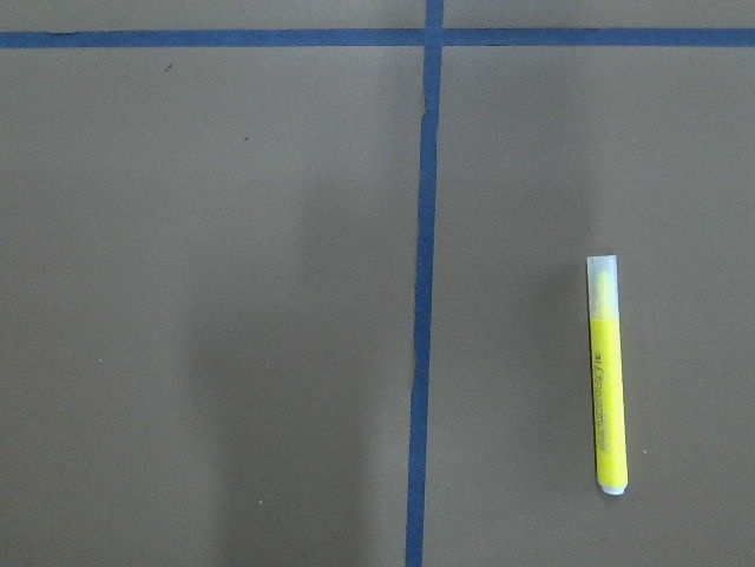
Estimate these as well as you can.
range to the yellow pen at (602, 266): 0.307 meters
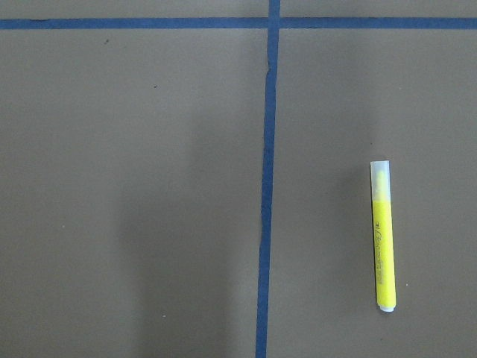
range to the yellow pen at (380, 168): 0.307 meters
